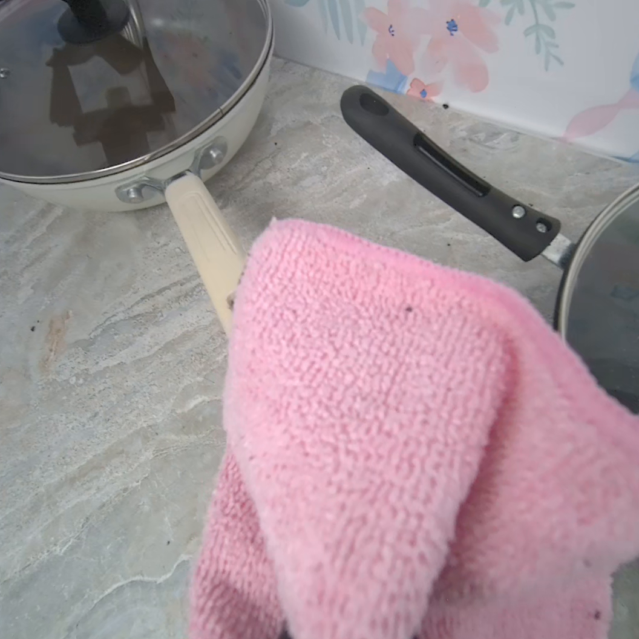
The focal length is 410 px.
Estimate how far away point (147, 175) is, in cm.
32.9
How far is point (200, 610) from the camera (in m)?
0.089
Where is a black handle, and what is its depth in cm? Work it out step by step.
Position in the image: (524, 229)
Endpoints: (340, 100), (547, 244)
Size in pixels = sqrt((547 - 340)**2 + (244 - 100)**2) = 252 px
Real size ~ 17.0 cm
Distance = focal length * real size / size in pixels = 410 * 17.0 / 252 = 27.7 cm
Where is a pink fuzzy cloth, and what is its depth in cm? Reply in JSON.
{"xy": [440, 494], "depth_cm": 7.1}
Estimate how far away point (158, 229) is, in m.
0.409
